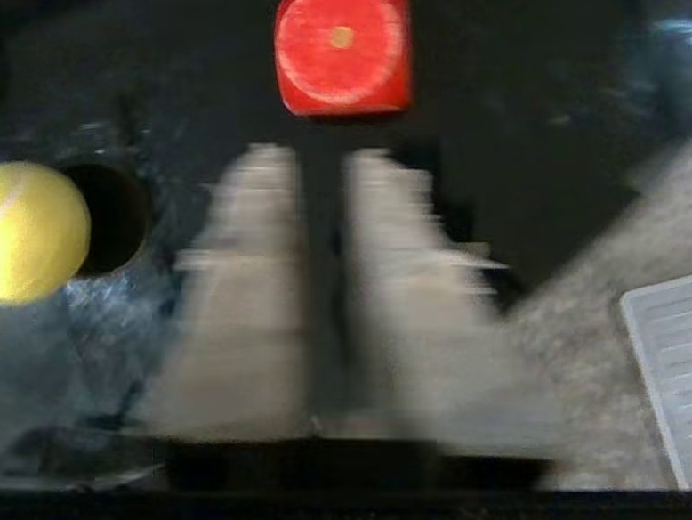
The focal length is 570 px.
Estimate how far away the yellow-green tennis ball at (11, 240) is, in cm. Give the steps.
Actual size ~ 6.5 cm
Opposite edges: (11, 162), (11, 304)
Size in the image = 304 - 162 = 142 px
Distance = focal length * actual size / size in the image = 570 * 6.5 / 142 = 26.1 cm
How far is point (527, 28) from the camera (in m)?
0.250
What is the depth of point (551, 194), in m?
0.252
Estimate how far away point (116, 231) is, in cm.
30.2
